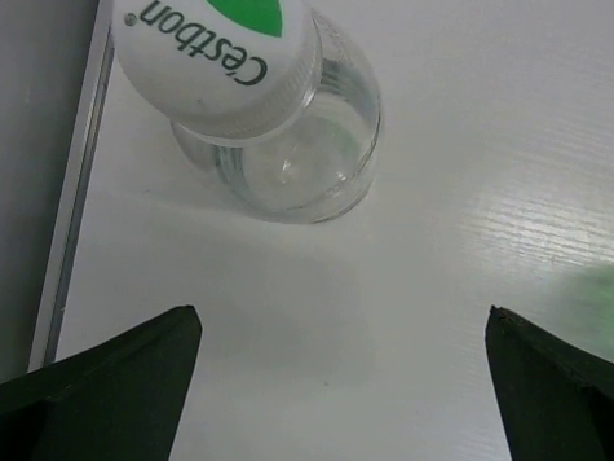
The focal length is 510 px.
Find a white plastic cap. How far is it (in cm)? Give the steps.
Position in the image: (216, 38)
Opposite edges: (115, 42), (317, 42)
Size in the image = 317 − 115 = 202 px
Actual size ≈ 3.2 cm
Distance from the camera = focal length × actual size ÷ size in the image = 510 × 3.2 ÷ 202 = 8.1 cm
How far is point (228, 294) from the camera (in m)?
0.309
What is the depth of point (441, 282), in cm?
30.5
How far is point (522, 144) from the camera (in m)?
0.299
